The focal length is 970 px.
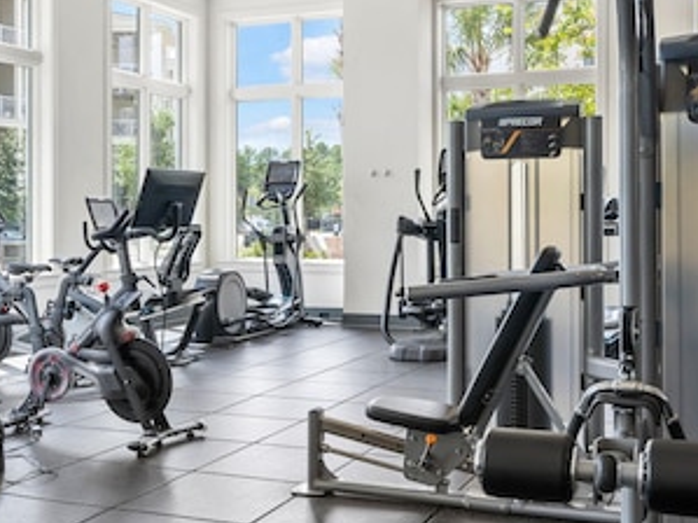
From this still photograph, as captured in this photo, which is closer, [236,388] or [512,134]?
[512,134]

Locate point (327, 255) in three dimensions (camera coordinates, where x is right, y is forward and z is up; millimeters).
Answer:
(-235, 10803, 66)

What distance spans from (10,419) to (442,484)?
94.9 inches

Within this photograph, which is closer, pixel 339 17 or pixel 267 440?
pixel 267 440

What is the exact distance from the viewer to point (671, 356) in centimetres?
268

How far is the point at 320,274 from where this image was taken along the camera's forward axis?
10.8 m

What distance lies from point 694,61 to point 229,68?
904cm

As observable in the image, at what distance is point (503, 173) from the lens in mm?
4360

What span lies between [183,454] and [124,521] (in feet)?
3.33

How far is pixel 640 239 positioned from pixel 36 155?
24.0 ft

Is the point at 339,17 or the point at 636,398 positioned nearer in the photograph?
the point at 636,398

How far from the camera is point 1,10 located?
8194mm

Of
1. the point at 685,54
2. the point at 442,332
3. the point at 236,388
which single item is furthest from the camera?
the point at 442,332

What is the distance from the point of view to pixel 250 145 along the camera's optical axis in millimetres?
11229

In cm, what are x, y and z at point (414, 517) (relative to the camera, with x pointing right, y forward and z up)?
(25, 368, -97)

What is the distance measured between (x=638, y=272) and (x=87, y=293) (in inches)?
235

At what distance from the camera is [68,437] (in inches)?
195

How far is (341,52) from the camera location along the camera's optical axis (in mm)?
10374

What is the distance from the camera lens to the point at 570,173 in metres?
4.29

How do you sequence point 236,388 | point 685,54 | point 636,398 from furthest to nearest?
point 236,388
point 685,54
point 636,398

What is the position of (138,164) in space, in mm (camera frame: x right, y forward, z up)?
(-2176, 10000, 1004)

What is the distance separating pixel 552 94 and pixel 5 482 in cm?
720

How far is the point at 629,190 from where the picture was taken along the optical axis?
7.12 feet
